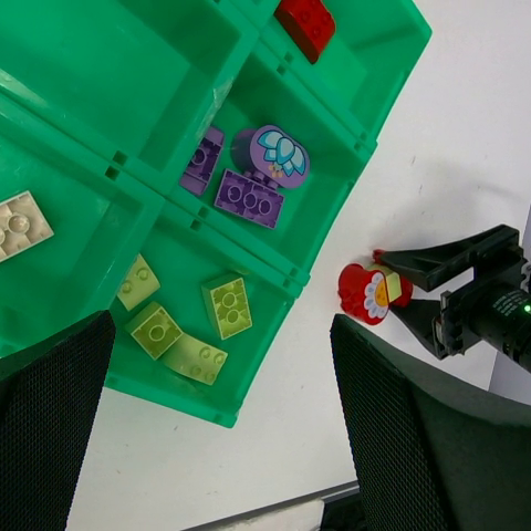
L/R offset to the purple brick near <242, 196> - right: 0.3 in
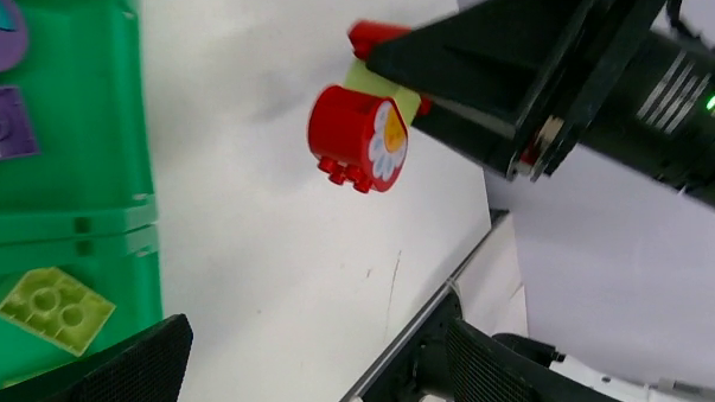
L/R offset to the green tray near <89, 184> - left: 5.1 in
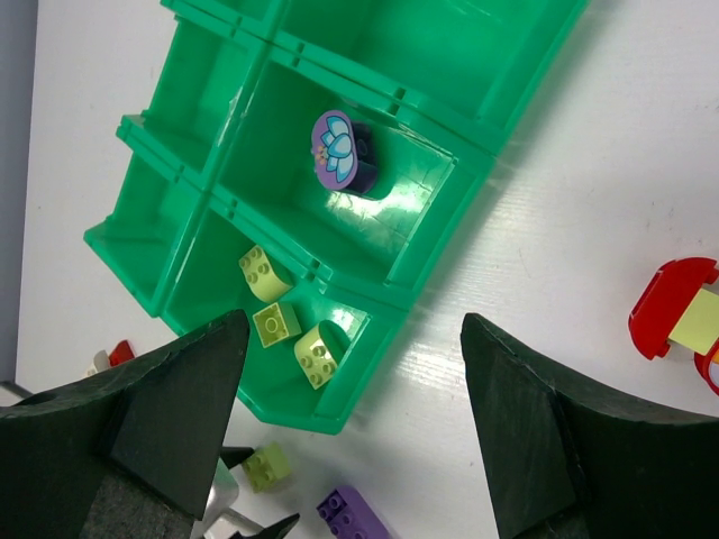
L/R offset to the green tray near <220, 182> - left: 4.4 in
